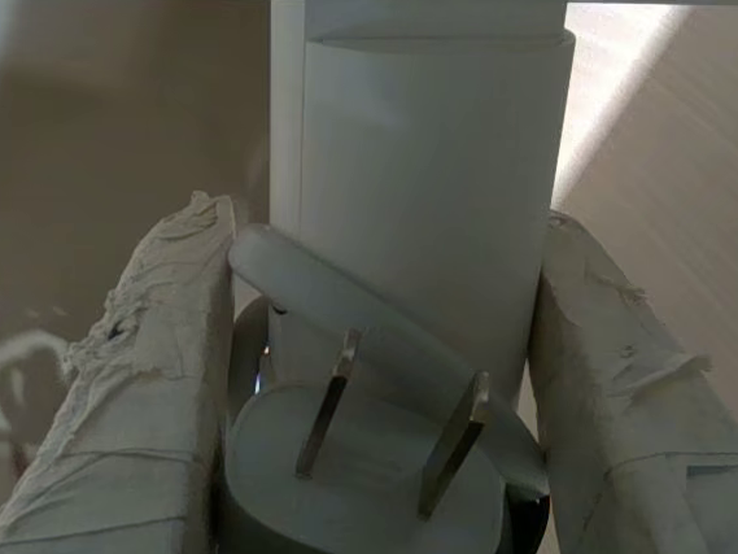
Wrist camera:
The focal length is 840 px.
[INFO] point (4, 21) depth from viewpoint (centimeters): 20.5
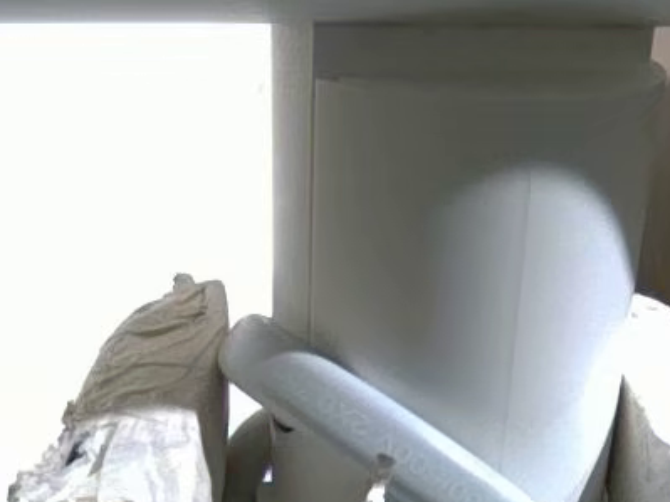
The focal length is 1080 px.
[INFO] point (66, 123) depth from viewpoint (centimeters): 29.3
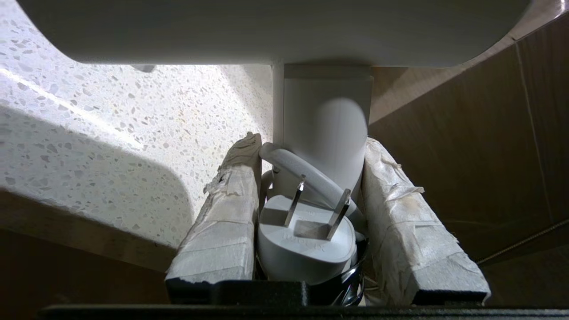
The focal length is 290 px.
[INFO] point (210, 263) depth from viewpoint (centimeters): 6.5
